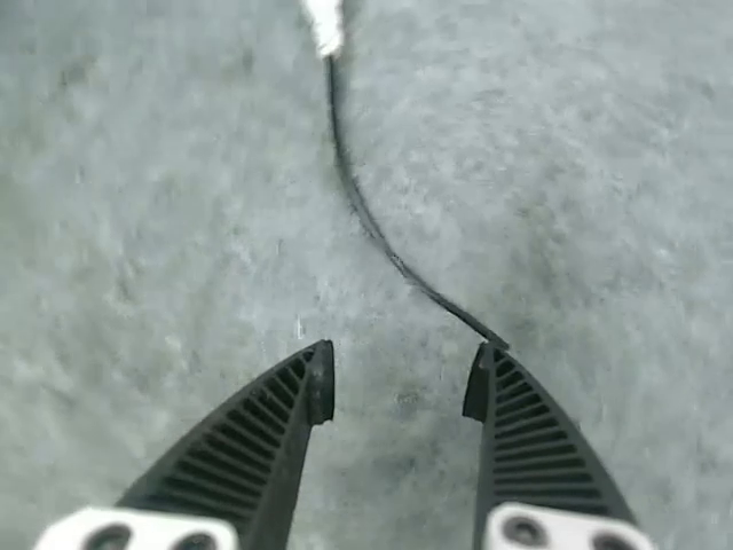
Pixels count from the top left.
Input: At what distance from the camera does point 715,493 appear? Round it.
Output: Roughly 20 centimetres
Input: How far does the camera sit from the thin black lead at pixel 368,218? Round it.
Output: Roughly 19 centimetres
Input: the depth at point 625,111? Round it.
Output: Roughly 23 centimetres
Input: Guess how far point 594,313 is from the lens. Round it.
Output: Roughly 20 centimetres
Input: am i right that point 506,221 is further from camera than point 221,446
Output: Yes
